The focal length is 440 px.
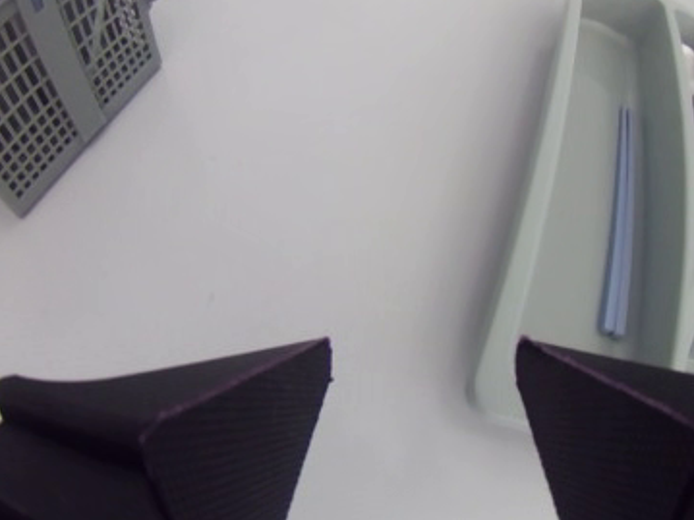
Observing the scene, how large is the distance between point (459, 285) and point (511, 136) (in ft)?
0.341

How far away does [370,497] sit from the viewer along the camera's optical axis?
0.516 ft

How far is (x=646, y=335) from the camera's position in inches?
6.61

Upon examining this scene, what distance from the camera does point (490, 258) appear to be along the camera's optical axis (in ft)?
0.666

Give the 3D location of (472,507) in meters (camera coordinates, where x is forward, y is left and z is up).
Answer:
(0.154, -0.046, -0.102)

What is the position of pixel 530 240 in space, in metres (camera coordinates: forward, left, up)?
(0.162, -0.072, 0.007)

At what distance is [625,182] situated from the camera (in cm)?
22.0

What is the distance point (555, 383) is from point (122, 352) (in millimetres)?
179

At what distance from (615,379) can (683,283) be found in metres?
0.134

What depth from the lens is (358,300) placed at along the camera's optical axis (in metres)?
0.194

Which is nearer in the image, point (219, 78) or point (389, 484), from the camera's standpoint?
point (389, 484)

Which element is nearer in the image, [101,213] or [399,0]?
[101,213]

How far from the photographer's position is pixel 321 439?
0.168 meters

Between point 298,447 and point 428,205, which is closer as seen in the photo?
point 298,447

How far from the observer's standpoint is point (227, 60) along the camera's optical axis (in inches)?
10.49

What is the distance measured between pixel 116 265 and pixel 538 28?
34.0 centimetres

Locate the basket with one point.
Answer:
(41, 26)

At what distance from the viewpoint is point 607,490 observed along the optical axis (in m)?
0.061
